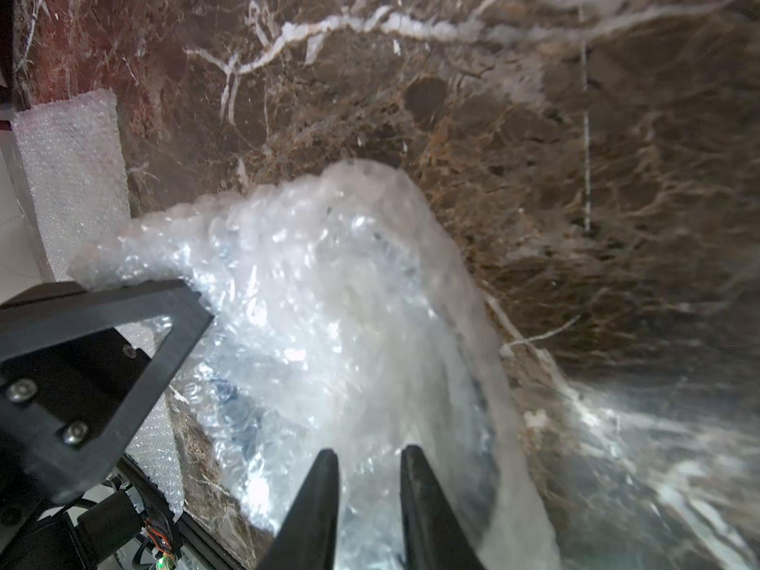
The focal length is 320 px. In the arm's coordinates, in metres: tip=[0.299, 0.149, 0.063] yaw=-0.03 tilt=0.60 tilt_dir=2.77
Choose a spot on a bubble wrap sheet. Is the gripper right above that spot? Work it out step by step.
Bubble wrap sheet: pixel (68, 141)
Where the gripper would land: (439, 378)
Error right in the image ≈ -0.373 m
Error up in the image ≈ 0.112 m
Image right, in the arm's axes = (cos(yaw), sin(yaw)) = (cos(-0.03), sin(-0.03)) = (1.000, -0.030)
Image up, in the arm's axes = (-sin(yaw), cos(yaw)) = (0.030, 1.000)
Move = error right · image right + error up · image up = -0.373 · (1.000, -0.030) + 0.112 · (0.030, 1.000) = (-0.370, 0.123) m
Target = tip + move = (0.299, 0.149) + (-0.370, 0.123) = (-0.071, 0.272) m
Length of the move = √((-0.370)² + 0.123²) = 0.390 m
Lined up (within 0.02 m)? 0.390 ≥ 0.02, so no
